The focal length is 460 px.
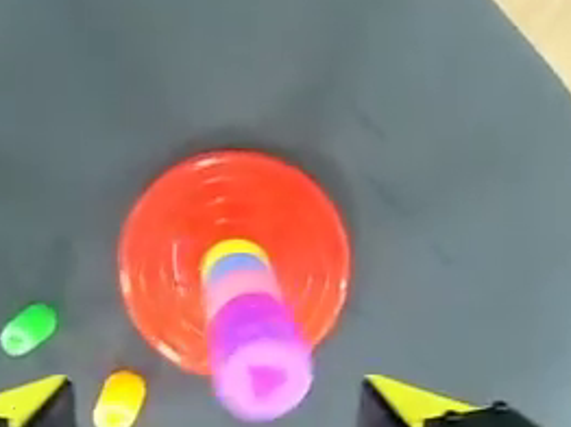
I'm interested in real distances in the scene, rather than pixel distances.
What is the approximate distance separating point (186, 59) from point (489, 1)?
28.0 centimetres

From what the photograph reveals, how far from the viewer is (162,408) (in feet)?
1.150

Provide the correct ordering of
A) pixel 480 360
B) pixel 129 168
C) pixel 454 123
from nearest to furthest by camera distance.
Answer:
1. pixel 129 168
2. pixel 454 123
3. pixel 480 360

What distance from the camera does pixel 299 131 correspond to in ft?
1.148

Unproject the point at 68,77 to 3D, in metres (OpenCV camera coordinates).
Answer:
(-0.166, -0.107, 0.319)

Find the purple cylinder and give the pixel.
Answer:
[260,354]

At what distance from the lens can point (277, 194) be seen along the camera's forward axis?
1.084ft

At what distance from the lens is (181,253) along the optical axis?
12.65 inches

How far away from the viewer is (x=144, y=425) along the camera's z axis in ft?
1.147

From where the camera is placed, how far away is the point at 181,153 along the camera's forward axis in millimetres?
338

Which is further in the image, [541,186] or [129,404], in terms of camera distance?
[541,186]

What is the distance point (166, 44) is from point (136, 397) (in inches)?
10.74

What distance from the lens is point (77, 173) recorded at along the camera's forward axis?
327 mm

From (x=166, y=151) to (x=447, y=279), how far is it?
0.838 feet

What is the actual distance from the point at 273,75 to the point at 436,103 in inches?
5.45

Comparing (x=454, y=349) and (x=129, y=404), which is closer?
(x=129, y=404)

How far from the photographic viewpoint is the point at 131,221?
0.318 metres

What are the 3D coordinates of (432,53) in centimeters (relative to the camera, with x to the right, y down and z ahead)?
(12.7, -13.5, 36.1)
